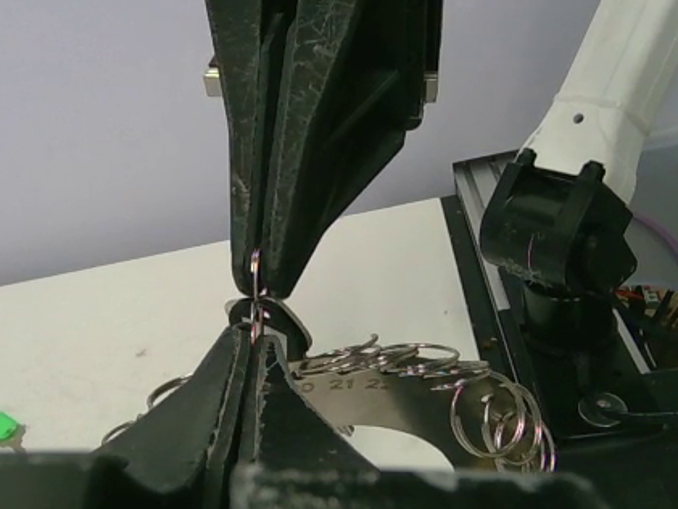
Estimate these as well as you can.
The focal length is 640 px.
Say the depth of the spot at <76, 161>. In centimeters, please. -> approximately 75.4 centimeters
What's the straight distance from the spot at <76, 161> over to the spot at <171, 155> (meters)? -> approximately 0.121 meters
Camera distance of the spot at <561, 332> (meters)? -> approximately 0.478 meters
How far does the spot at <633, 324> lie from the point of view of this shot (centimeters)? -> approximately 51.5 centimeters
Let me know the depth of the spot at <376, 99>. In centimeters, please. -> approximately 18.5 centimeters
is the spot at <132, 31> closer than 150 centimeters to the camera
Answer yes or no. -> yes
